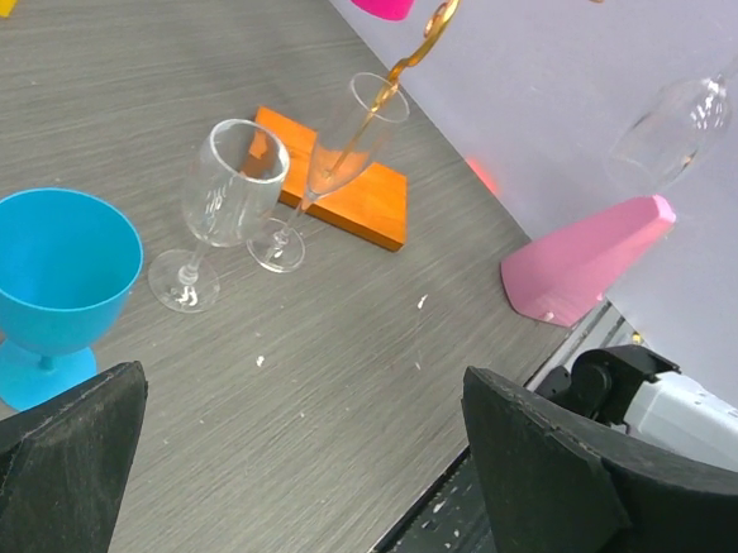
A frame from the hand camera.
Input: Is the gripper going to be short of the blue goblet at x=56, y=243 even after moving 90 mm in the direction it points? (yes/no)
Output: yes
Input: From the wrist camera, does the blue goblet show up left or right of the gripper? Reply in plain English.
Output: Left, as far as I can tell.
